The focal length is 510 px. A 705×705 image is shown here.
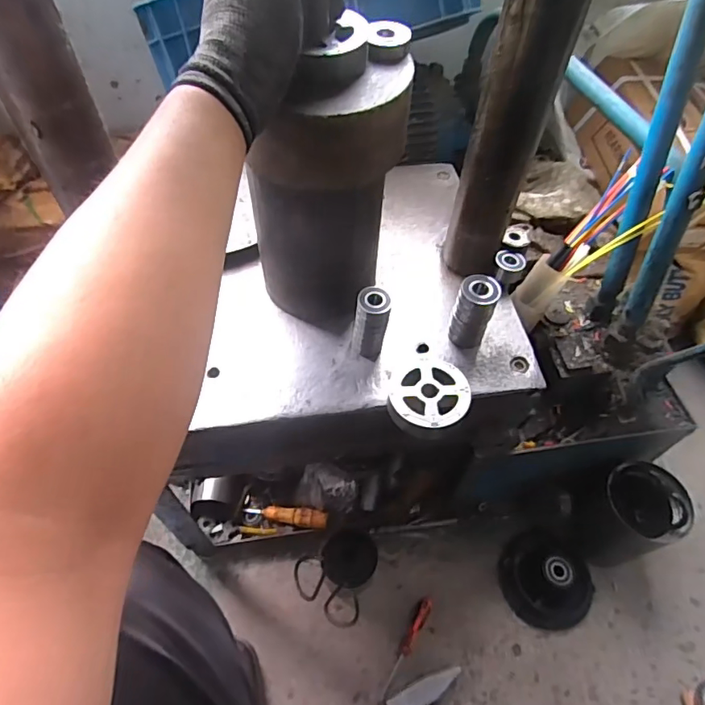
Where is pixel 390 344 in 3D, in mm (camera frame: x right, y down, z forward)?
(42, -10, 570)

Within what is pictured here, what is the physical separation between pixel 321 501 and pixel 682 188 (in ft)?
2.106

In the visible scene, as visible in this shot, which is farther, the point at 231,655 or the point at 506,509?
the point at 506,509

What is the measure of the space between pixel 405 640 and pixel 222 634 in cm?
46.8

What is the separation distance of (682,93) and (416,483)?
2.062 feet

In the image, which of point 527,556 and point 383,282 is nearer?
point 383,282

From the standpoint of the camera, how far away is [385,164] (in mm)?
438

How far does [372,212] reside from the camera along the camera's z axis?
19.37 inches

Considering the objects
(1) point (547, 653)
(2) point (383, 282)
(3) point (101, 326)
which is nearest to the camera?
(3) point (101, 326)

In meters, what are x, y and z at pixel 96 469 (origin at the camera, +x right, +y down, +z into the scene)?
(-0.094, 0.043, 0.186)

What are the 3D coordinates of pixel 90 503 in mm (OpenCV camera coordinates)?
(-95, 55, 185)

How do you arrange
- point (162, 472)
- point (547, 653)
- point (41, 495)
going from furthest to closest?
point (547, 653) → point (162, 472) → point (41, 495)

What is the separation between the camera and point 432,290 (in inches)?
24.05

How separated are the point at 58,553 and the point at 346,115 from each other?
323mm

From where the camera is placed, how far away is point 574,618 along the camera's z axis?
83.0 centimetres

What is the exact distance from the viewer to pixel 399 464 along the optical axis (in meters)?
0.869

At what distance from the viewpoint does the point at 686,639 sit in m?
0.829

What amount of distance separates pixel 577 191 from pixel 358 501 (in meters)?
0.620

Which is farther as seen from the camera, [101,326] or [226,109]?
[226,109]

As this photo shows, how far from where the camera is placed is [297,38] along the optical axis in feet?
1.041

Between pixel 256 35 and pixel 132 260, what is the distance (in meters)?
0.173

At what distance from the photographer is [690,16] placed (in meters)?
0.451

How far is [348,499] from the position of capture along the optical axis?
2.837ft
